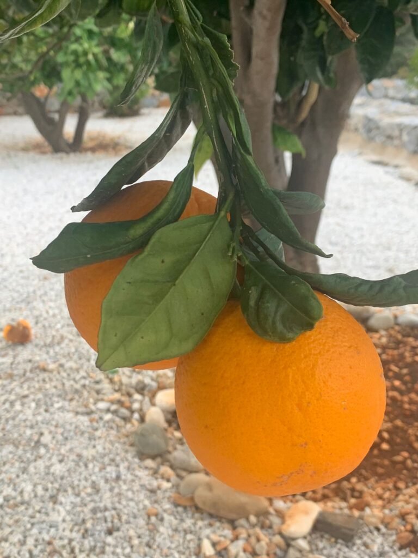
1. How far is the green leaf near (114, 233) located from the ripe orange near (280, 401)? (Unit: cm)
10
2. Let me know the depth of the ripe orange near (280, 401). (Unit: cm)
35
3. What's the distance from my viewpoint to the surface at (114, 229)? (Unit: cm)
36
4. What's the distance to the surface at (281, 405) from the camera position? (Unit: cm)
35
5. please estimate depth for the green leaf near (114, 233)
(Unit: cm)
36
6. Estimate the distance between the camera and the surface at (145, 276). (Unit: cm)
34
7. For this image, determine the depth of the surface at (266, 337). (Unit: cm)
35
